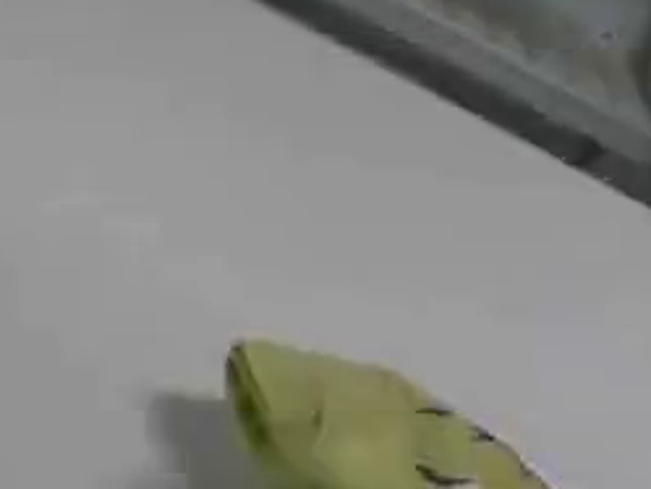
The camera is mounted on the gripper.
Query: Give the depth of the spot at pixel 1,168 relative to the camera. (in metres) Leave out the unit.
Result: 0.326
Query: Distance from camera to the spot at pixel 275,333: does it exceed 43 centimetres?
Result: no
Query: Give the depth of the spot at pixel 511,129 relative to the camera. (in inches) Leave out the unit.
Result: 54.7
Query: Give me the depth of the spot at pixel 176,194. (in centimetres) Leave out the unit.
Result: 36.6
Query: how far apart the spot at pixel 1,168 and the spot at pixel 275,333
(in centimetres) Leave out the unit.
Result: 12.1
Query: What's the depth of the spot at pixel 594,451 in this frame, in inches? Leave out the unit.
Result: 13.8
